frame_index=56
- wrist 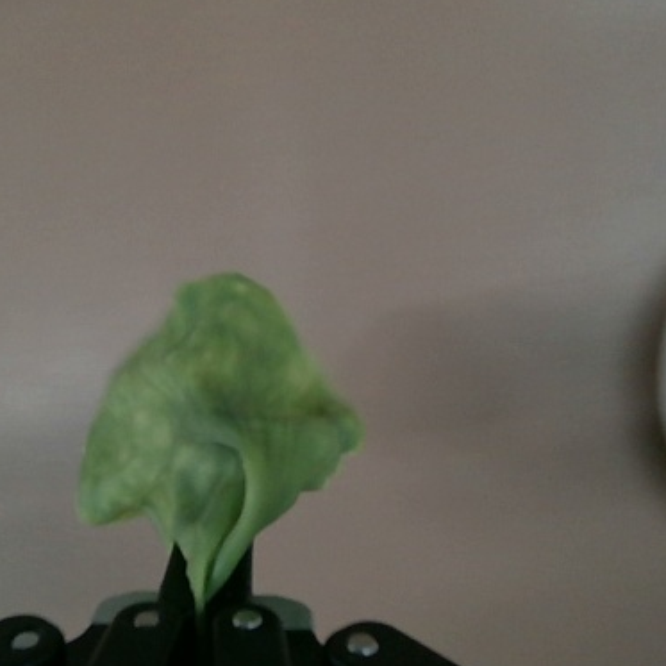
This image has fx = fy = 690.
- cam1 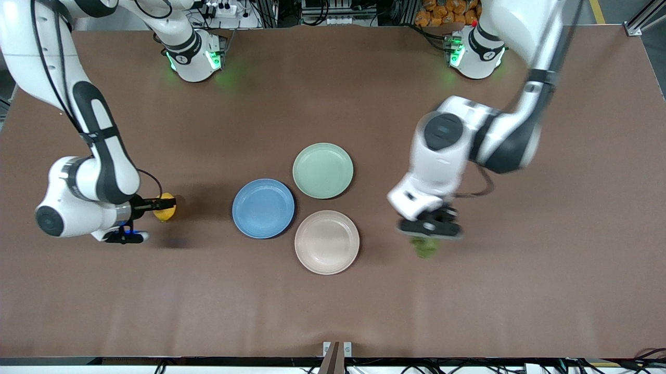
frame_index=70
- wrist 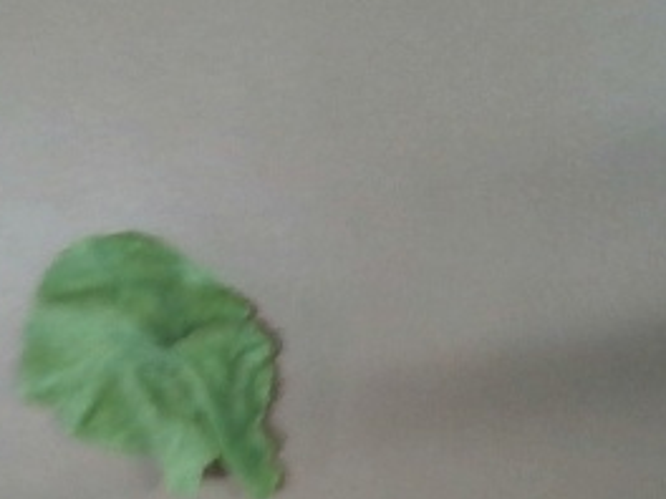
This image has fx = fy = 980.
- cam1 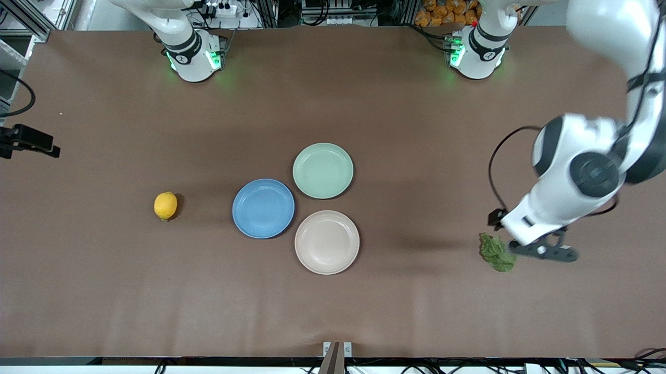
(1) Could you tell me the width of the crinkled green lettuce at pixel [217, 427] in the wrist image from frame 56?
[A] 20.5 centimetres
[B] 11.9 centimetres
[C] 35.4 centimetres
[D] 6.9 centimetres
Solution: D
